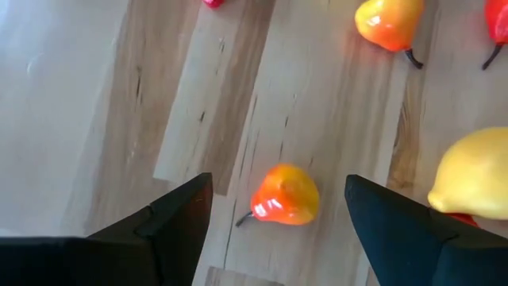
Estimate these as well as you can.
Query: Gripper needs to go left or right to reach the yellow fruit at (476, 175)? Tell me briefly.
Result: Right!
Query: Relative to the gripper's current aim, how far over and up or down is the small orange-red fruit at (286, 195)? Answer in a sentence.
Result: Adjust 0.4 cm to the right and 0.8 cm down.
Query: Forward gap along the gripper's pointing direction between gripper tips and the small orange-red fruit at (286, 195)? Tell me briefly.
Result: About 1.0 cm along the axis.
